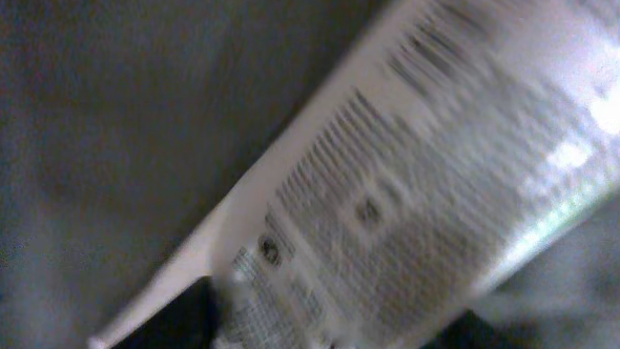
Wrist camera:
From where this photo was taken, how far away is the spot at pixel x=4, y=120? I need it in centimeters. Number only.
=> 12.2
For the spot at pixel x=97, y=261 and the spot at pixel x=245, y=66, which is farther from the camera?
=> spot at pixel x=97, y=261
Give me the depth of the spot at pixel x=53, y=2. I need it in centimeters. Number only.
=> 11.1
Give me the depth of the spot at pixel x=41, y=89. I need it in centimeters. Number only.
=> 11.8
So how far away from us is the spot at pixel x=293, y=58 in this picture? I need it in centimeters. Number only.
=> 9.5
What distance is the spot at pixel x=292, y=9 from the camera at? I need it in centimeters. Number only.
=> 9.3
